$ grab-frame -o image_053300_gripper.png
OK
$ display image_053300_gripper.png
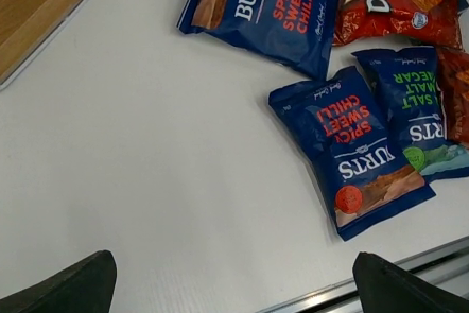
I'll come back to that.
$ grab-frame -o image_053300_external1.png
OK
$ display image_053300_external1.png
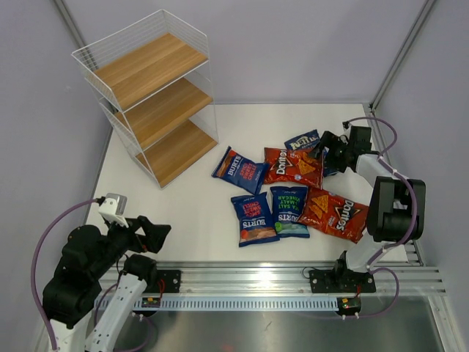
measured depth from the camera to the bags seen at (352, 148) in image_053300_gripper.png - 0.459 meters
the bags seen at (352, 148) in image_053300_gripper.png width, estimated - 0.099 meters
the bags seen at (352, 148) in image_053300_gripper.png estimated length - 0.178 meters
